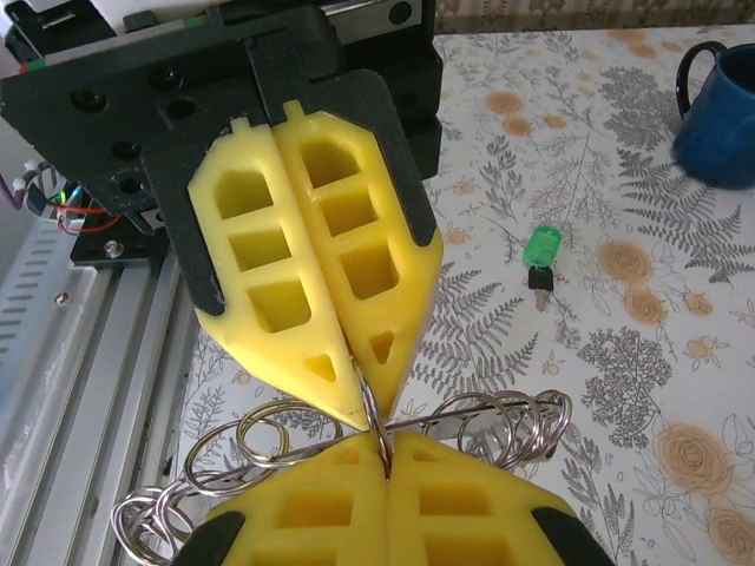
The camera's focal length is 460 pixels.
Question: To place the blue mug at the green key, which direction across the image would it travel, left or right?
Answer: left

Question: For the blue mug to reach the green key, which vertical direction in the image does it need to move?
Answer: down

